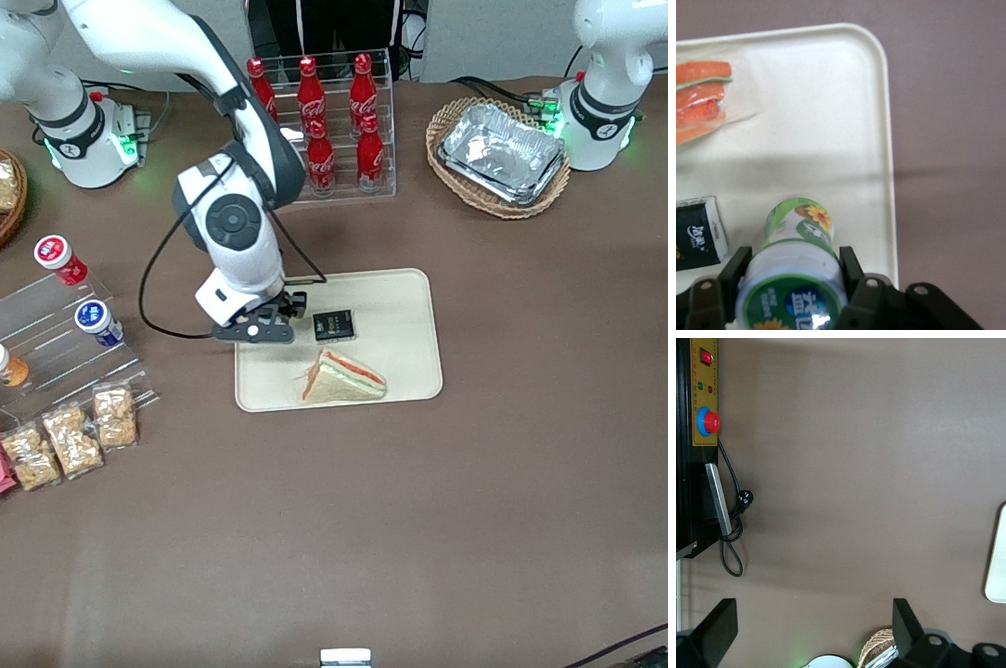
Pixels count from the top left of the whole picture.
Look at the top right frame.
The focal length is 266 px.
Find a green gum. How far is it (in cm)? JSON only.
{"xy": [794, 269], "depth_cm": 11.7}
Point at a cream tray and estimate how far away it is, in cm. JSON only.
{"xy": [818, 90], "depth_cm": 21.7}
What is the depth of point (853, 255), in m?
0.134
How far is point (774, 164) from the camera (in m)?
0.228
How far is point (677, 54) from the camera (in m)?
0.207
